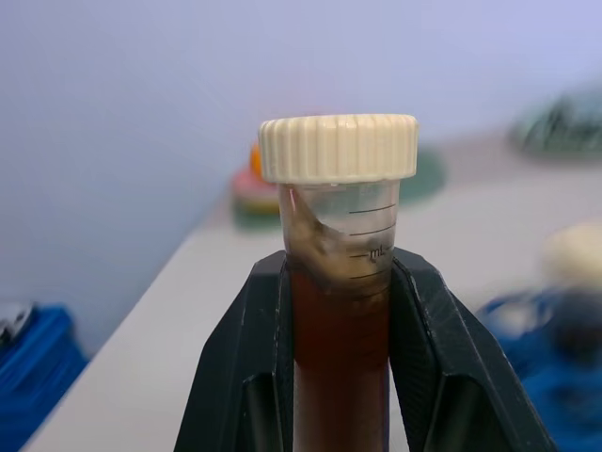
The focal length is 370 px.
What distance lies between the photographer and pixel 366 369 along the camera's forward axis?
0.080m

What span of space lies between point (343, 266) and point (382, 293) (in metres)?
0.011

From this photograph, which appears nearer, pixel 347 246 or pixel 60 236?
pixel 347 246

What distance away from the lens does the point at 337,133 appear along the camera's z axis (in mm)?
66

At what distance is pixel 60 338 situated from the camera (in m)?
0.916

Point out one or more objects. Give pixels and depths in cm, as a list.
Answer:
- maroon tube (339, 312): 7.6 cm

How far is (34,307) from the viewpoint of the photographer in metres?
0.943

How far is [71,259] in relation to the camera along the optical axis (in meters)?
0.856

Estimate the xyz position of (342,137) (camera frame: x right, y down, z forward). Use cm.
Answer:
(0.7, -1.6, 6.6)

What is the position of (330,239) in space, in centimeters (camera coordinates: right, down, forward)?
(0.6, 0.2, 7.2)

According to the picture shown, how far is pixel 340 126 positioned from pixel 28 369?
3.484ft

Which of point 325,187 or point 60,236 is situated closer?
point 325,187

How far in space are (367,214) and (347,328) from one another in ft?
0.079

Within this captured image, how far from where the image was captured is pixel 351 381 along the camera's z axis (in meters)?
0.081

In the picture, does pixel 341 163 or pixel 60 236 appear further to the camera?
pixel 60 236

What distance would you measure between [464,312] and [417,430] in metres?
0.024

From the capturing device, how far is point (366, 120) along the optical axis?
66mm

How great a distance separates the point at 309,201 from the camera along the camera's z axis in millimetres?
71
